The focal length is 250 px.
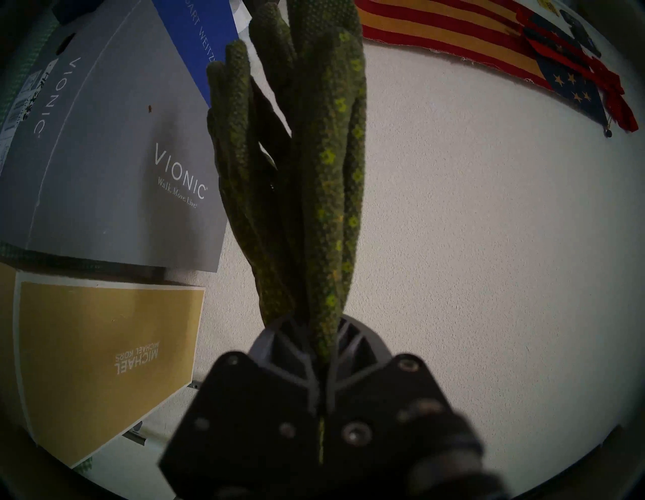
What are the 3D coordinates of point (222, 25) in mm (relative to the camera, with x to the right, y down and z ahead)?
(-126, -286, 269)

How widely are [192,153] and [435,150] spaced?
39.2 cm

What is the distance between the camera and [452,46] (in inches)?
17.10

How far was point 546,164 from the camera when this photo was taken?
0.411 metres

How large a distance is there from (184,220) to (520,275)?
1.743 ft

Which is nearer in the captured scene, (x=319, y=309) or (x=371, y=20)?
(x=319, y=309)

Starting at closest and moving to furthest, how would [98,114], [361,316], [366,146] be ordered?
[98,114] < [361,316] < [366,146]

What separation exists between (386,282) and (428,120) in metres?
0.308

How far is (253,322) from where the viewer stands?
0.401 m

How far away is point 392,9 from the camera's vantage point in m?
0.452

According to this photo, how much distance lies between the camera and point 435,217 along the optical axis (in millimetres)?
411

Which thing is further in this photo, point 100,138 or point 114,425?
point 114,425

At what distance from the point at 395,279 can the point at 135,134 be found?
384 millimetres

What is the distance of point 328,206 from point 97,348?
0.694 feet

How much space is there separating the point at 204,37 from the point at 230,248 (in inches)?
11.86

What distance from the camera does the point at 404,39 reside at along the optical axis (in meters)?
0.440

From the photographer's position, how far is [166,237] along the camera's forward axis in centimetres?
22.6

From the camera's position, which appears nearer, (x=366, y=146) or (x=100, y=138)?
(x=100, y=138)

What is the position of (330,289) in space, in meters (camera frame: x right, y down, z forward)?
(0.004, 0.015, 0.082)

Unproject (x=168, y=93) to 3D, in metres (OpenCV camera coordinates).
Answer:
(-0.126, -0.127, 0.181)

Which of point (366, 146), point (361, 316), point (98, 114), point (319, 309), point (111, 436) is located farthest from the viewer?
point (366, 146)

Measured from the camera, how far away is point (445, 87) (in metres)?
0.434

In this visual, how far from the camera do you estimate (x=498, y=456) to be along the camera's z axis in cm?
36.2
